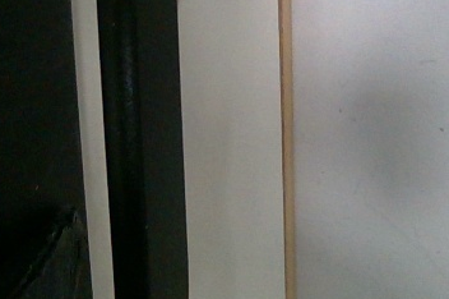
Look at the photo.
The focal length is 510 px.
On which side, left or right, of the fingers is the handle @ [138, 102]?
left

